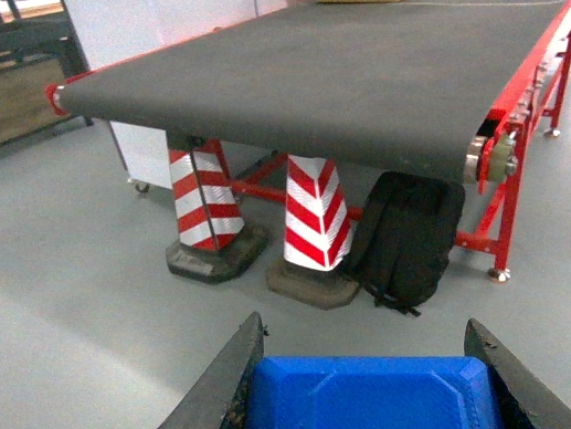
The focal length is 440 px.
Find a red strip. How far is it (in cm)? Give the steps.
Pixel: (294, 207)
Edge pixels: (286, 201), (320, 227)
Size in the image = sqrt((320 - 286)^2 + (227 - 201)^2) = 43 px
Actual size ≈ 14.8 cm
Depth = focal length * actual size / size in the image = 440 * 14.8 / 43 = 151.4 cm
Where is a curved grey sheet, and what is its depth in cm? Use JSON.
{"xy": [384, 85], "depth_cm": 104.5}
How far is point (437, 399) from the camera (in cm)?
7.0
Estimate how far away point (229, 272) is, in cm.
169.1
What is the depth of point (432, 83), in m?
1.031
